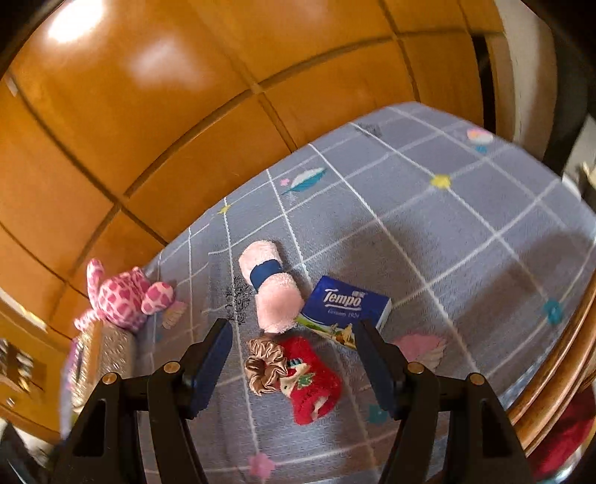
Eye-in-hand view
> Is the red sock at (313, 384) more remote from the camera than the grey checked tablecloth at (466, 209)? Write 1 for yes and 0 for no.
0
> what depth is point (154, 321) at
about 0.359 meters
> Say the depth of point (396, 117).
about 0.363 meters
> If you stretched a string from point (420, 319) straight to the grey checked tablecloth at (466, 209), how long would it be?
about 0.144 meters
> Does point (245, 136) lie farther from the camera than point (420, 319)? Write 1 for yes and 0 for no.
1
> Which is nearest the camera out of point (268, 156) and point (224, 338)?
point (224, 338)
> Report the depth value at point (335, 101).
about 0.411 meters
